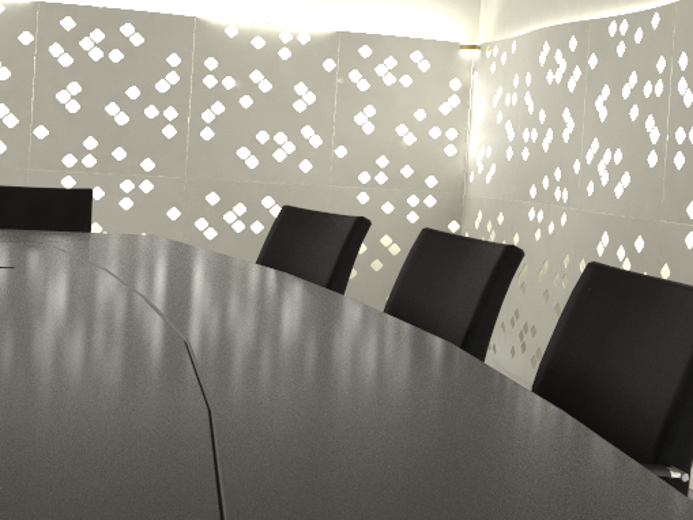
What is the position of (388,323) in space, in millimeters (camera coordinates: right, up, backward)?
(62, -91, -1764)

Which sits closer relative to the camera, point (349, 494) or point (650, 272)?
point (349, 494)

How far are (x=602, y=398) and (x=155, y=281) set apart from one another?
84 cm

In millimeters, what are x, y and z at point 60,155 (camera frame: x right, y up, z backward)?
(-1111, 411, -4834)

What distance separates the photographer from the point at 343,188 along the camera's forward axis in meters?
5.10

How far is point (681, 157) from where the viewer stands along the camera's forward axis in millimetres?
3528

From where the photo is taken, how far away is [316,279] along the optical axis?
2.85 metres

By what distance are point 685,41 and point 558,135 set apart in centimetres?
93

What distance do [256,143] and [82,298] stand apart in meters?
3.17

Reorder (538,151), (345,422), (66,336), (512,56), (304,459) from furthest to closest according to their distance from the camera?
(512,56), (538,151), (66,336), (345,422), (304,459)

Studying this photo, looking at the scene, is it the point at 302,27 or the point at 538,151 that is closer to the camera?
the point at 538,151

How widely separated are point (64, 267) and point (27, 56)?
8.84 feet

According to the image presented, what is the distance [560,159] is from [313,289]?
230 cm

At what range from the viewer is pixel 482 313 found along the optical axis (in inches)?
82.8

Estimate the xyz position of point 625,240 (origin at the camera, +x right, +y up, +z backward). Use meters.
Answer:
(0.86, 0.06, -3.69)

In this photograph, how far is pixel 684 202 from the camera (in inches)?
133

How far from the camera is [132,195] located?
492 centimetres

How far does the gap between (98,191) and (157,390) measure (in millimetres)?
3904

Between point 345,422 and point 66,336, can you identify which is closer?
point 345,422

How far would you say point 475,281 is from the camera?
2.19m

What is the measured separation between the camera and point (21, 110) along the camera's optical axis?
4771mm

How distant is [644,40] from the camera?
12.0 ft

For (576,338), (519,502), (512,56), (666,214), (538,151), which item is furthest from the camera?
(512,56)
